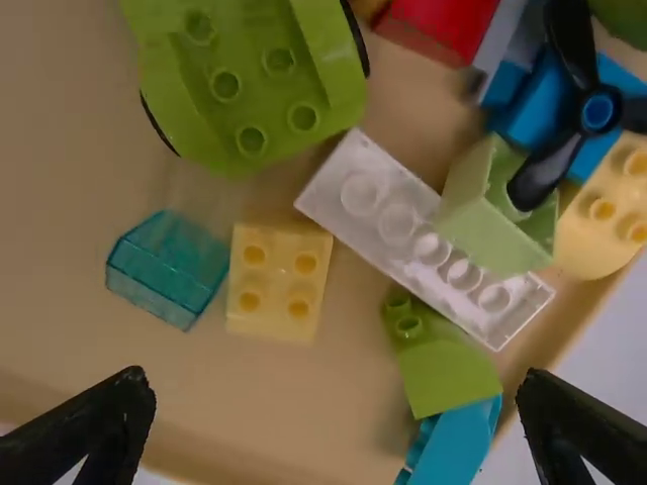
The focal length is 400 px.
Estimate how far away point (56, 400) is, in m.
0.170
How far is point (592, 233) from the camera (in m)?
0.131
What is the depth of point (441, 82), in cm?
13.2
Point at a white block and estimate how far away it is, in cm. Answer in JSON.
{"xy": [362, 196], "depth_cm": 12.9}
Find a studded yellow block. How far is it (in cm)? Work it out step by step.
Position in the image: (279, 263)
Opposite edges: (229, 272), (324, 287)
Apparent size = √((324 - 229)² + (287 - 272)²) = 96 px
Real size ≈ 3.2 cm
Distance = focal length · real size / apparent size = 400 · 3.2 / 96 = 13.3 cm
